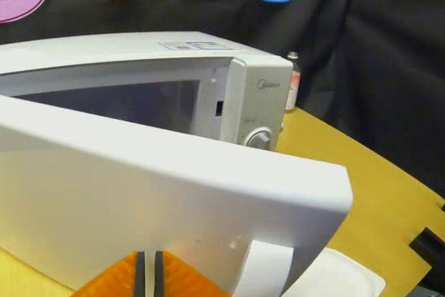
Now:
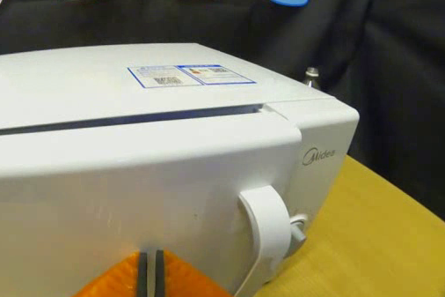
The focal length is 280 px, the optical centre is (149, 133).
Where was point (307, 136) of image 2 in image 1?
[256, 72]
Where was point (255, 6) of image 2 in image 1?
[246, 3]
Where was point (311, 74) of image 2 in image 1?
[292, 57]
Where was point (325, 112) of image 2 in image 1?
[268, 62]
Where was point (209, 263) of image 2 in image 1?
hidden
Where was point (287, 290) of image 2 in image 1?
hidden
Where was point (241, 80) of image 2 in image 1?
[223, 49]
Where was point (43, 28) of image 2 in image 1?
[79, 20]
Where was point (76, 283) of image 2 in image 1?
hidden
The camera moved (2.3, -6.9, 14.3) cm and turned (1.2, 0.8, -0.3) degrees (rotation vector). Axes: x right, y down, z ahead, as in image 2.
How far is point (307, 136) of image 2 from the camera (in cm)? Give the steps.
Same point in image 1: (256, 72)
Lens distortion: too large to triangulate
Depth by eye: about 14.0 cm
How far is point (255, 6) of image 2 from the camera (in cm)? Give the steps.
Same point in image 1: (246, 3)
Lens distortion: too large to triangulate
Depth by eye: about 52.1 cm
